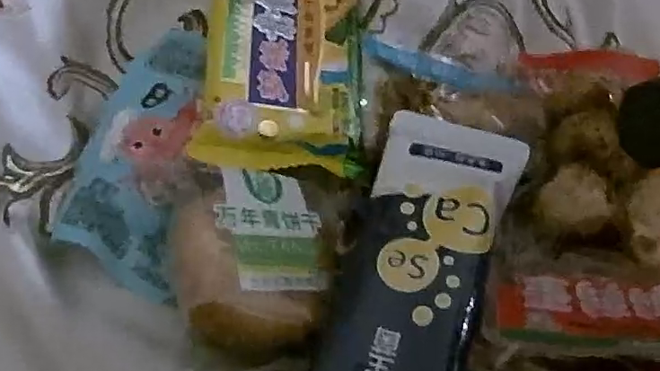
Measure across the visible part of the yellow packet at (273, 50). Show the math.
Physical size ≈ 5.1 cm
Edge pixels: (208, 41), (358, 62)
Apparent size = √((358 - 208)² + (62 - 41)²) = 151 px
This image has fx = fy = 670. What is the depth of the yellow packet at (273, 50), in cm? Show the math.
Depth = focal length · physical size / apparent size = 670 · 5.1 / 151 = 22.6 cm
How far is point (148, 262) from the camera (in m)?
0.191
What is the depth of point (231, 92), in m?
0.203
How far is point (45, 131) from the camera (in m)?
0.209
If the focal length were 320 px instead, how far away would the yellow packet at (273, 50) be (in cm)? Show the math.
Depth = focal length · physical size / apparent size = 320 · 5.1 / 151 = 10.8 cm
